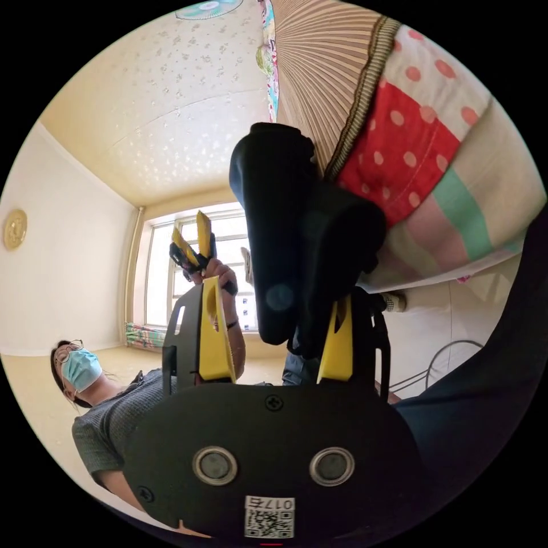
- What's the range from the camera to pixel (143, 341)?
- 227.4 centimetres.
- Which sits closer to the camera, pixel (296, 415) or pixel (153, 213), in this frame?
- Pixel (296, 415).
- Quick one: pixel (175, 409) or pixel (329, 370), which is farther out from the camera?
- Pixel (329, 370).
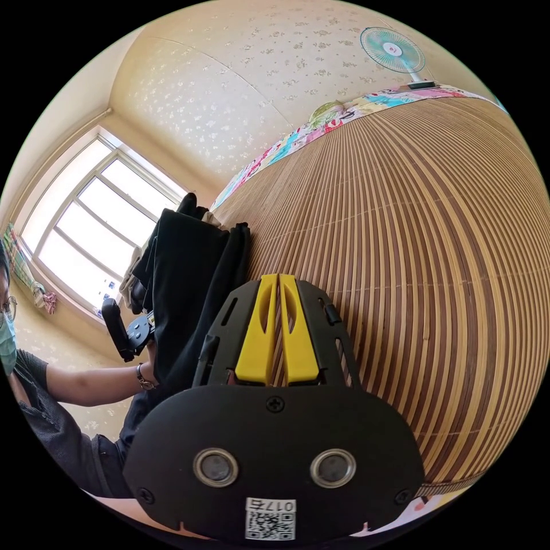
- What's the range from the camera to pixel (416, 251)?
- 12.6 centimetres.
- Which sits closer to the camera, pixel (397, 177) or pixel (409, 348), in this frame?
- Pixel (409, 348).
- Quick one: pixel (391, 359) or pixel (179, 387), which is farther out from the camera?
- Pixel (179, 387).
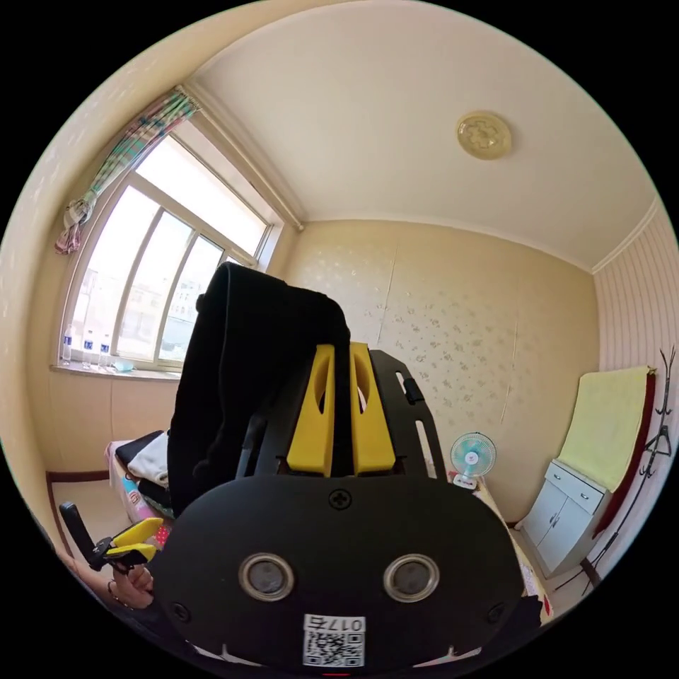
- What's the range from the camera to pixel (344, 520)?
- 4.0 centimetres.
